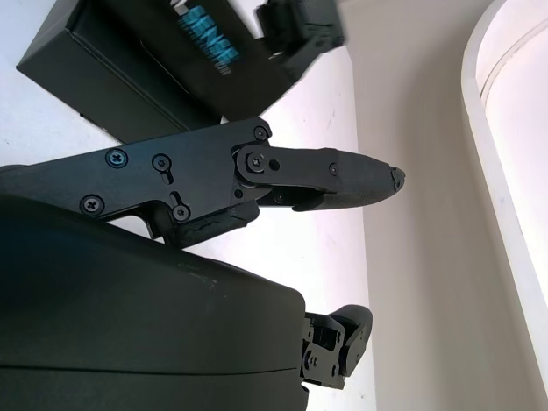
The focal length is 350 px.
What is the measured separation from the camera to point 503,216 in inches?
21.67

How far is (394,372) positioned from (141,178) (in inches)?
26.86

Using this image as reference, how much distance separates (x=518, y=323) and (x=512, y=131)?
405 mm

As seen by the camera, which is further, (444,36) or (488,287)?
(444,36)

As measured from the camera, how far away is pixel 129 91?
154 millimetres

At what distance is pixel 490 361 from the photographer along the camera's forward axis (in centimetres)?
56.0

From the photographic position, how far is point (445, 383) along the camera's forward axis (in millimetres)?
581

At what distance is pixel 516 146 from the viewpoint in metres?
0.69

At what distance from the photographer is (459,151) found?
70.9cm

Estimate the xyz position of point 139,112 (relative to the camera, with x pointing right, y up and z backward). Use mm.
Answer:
(-64, 44, -165)

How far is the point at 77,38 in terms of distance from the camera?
0.13m

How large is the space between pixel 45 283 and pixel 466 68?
0.80 m

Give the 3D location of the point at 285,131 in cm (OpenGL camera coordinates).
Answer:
(1.3, 8.6, -40.3)

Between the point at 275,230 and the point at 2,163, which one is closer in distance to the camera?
the point at 2,163

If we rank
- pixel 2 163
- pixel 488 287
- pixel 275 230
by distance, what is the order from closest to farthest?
pixel 2 163 → pixel 275 230 → pixel 488 287

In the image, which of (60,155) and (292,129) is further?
(292,129)

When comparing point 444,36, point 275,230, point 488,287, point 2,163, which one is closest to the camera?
point 2,163

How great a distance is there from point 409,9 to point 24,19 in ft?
3.20

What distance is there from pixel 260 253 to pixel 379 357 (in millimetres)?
471

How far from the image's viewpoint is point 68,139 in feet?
0.53

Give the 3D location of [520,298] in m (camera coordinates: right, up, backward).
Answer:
(0.366, -0.138, -0.499)

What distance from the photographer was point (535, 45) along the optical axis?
2.455 ft

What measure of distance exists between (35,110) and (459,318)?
2.208 feet
